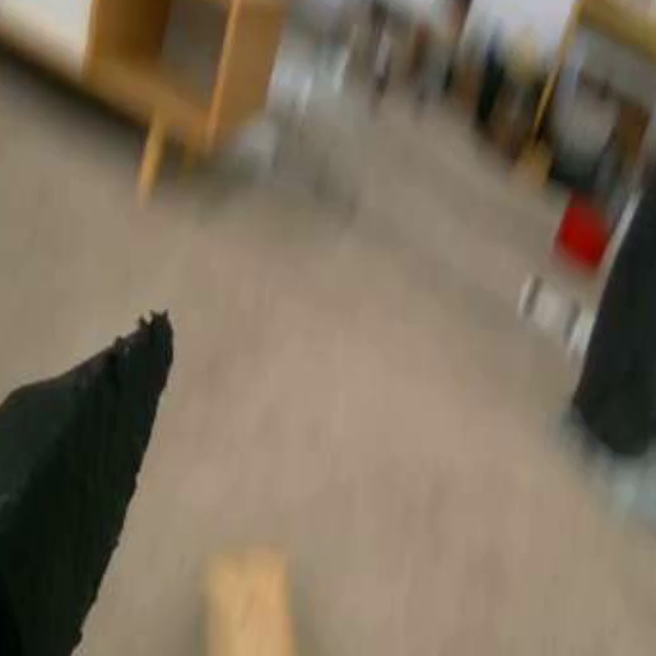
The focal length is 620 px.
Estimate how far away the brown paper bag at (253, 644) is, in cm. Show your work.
Real size ≈ 9.2 cm
Edge pixels: (204, 644), (296, 644)
Size in pixels = 296 - 204 = 92 px
Distance from the camera = focal length × real size / size in pixels = 620 × 9.2 / 92 = 62.0 cm
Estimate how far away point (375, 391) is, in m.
1.206
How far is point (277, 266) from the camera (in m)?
1.421
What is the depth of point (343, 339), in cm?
130.5
